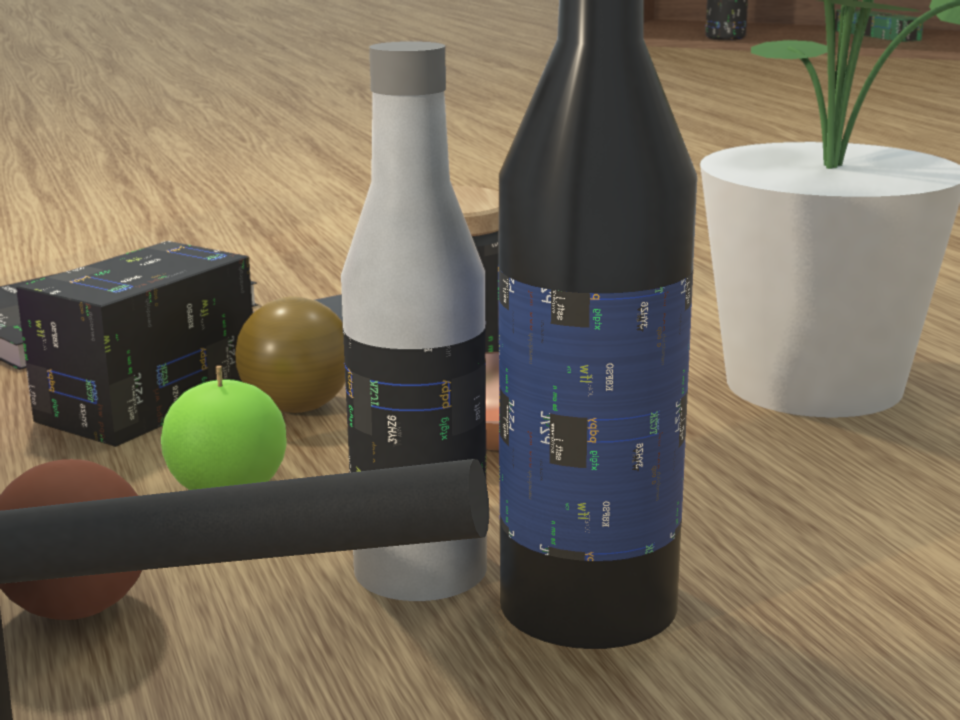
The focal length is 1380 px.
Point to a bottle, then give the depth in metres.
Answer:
[414, 318], 0.551 metres

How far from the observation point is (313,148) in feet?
5.041

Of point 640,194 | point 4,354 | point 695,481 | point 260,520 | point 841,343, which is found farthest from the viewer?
point 4,354

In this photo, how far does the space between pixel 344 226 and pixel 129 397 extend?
1.568ft

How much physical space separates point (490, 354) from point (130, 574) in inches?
11.66

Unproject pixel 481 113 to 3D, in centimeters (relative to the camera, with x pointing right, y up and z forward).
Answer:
(0.2, 31.1, 174.1)

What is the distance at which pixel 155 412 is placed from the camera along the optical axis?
773 mm

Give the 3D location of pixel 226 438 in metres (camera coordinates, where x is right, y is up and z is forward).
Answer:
(-0.121, -0.038, 0.660)

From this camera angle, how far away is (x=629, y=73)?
498 mm

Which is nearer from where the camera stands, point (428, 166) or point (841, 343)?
point (428, 166)

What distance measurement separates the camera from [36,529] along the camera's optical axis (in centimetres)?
39.9

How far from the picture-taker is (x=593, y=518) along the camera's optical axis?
537mm

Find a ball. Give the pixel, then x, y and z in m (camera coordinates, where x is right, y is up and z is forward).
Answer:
(293, 353), at (-0.103, 0.004, 0.760)

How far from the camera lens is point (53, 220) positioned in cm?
123.5

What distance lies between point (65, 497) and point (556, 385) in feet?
0.665

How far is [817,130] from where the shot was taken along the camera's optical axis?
1.614m

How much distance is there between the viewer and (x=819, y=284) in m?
0.747

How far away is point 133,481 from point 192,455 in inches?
2.62

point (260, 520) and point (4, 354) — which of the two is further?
point (4, 354)
